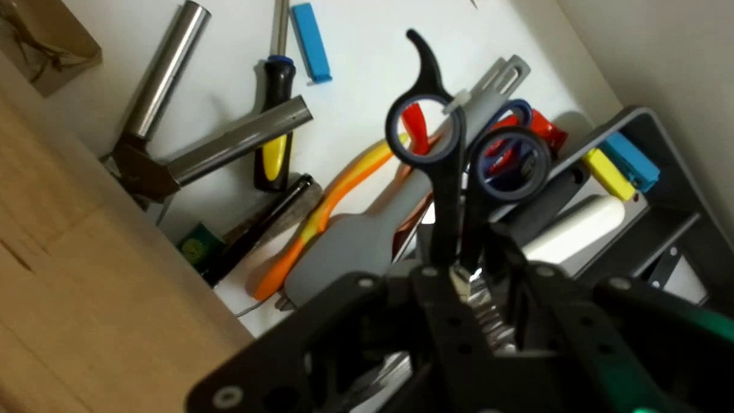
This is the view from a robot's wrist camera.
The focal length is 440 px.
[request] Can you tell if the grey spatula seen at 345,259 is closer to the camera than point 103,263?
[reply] No
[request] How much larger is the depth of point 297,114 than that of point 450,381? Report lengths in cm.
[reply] 21.2 centimeters
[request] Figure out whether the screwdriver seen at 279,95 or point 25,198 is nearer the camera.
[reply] Point 25,198
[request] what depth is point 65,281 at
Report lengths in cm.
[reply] 14.0 centimeters
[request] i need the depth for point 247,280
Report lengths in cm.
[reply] 33.1 centimeters
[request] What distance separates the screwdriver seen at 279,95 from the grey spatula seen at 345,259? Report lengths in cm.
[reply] 12.7 centimeters
